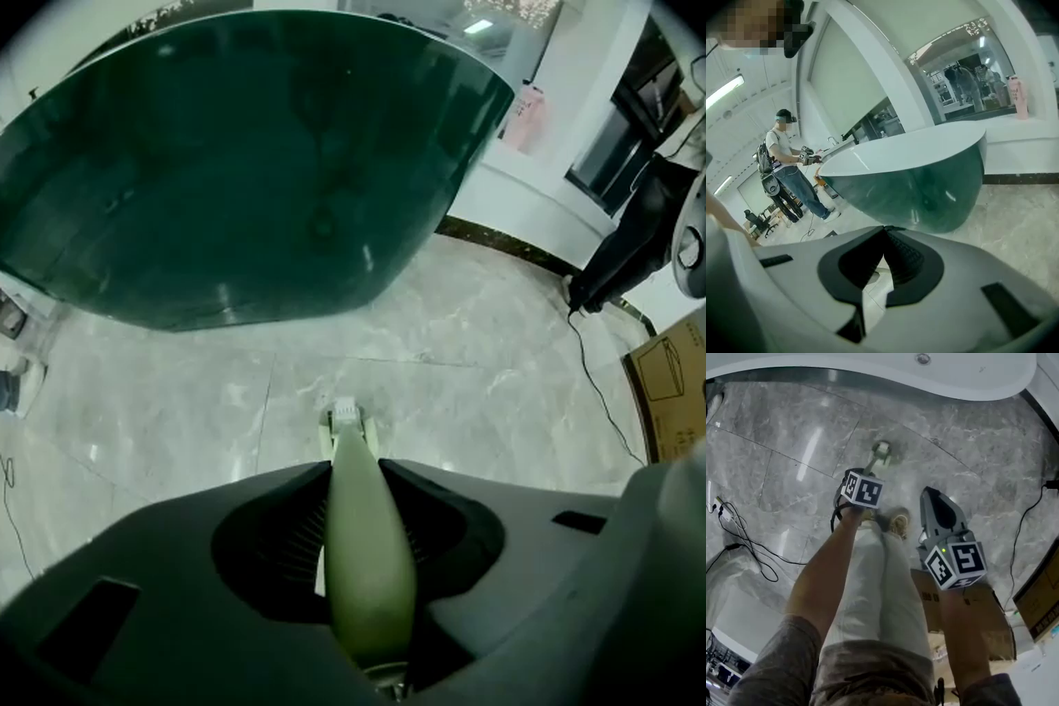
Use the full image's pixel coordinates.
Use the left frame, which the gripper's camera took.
<question>Depth of the spot at (326, 296) from the viewer?
(1) 0.445 meters (2) 0.217 meters</question>
<answer>1</answer>
<question>The spot at (392, 200) or the spot at (379, 381), which one's closer?
(1) the spot at (379, 381) (2) the spot at (392, 200)</question>
<answer>2</answer>
<question>Which one is deeper in the image, the spot at (273, 423) or the spot at (470, 245)?
(1) the spot at (273, 423) (2) the spot at (470, 245)</question>
<answer>2</answer>
<question>Find the distance between the spot at (470, 245) and the spot at (379, 381).
(1) 0.166 meters (2) 0.762 meters (3) 0.356 meters</question>
<answer>2</answer>
<question>How far is the spot at (400, 420) from me, looking through this camera?
(1) 0.123 meters (2) 0.234 meters (3) 0.448 meters</question>
<answer>3</answer>
<question>Estimate the distance between the camera and the spot at (505, 396).
(1) 0.773 meters (2) 0.497 meters</question>
<answer>2</answer>
<question>How far is the spot at (505, 396) away from the spot at (326, 296)?
(1) 0.333 meters (2) 0.543 meters</question>
<answer>2</answer>
